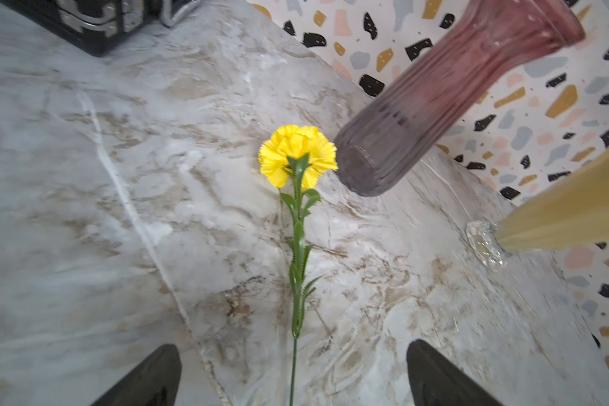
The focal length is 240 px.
Q1. how far left or right do the fingers have to go to be in line with the black case at x=94, y=24
Tell me briefly.
A1. Looks like 16.2 cm to the left.

Q2. How far in the gripper's pointing direction does the black case at x=94, y=24 lie beyond the fingertips? Tell me briefly.
A2. About 17.9 cm.

